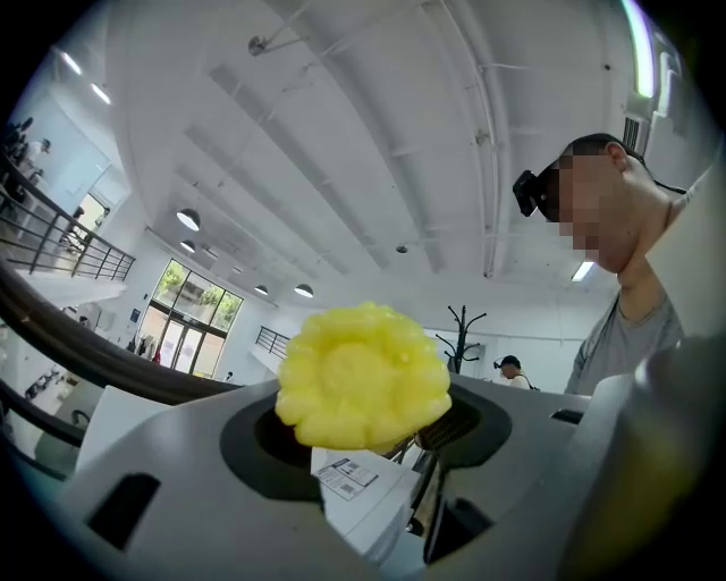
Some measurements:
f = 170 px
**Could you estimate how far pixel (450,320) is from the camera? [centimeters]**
318.3

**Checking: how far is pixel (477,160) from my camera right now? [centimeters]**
132.7

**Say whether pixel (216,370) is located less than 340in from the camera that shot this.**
Yes

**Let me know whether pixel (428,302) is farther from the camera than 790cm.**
No

